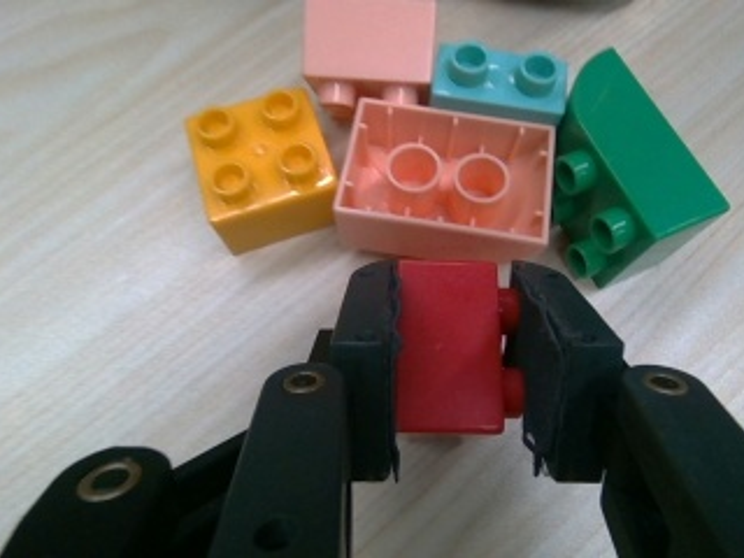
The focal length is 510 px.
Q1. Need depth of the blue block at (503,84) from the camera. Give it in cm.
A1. 12

